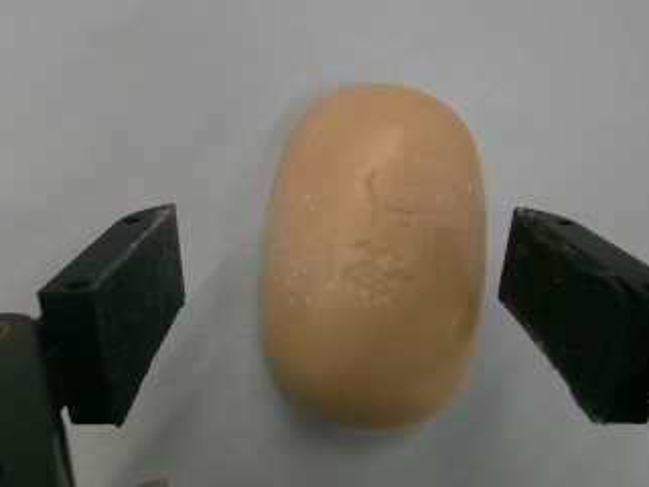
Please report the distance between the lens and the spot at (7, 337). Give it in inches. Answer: About 2.6 inches.
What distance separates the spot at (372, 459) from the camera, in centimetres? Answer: About 12.4 centimetres.
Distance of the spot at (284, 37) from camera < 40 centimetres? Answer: Yep.
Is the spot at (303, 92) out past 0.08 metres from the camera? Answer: Yep.
